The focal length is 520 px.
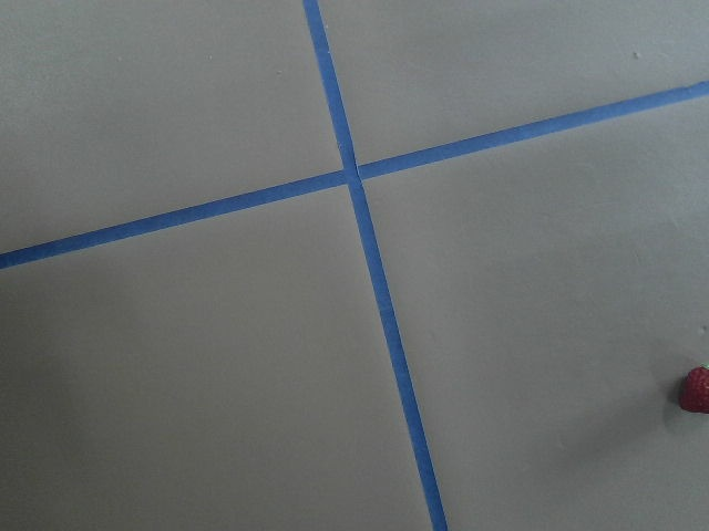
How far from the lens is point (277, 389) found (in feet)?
1.142

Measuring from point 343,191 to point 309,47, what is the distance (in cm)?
10.1

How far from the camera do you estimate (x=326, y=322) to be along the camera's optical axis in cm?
34.8

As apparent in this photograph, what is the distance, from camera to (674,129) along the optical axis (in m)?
0.349

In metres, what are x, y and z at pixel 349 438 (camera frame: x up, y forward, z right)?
(-0.115, 0.348, -0.004)

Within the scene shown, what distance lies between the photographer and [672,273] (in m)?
0.349

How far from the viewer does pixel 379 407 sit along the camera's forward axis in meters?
0.348

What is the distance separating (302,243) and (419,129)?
11.0 centimetres

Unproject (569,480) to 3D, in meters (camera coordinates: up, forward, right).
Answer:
(-0.144, 0.349, 0.146)

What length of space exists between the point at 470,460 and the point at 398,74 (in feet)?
0.873

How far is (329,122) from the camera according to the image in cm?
34.8

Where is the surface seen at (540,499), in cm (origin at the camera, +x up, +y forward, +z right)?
(-15.7, 34.9, 12.5)

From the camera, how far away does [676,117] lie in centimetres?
34.9

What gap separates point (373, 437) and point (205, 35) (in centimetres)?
29.4

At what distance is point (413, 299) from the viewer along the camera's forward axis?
1.143ft

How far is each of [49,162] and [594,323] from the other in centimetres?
38.4

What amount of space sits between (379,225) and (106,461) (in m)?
0.244

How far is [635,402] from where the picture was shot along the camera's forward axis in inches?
13.75
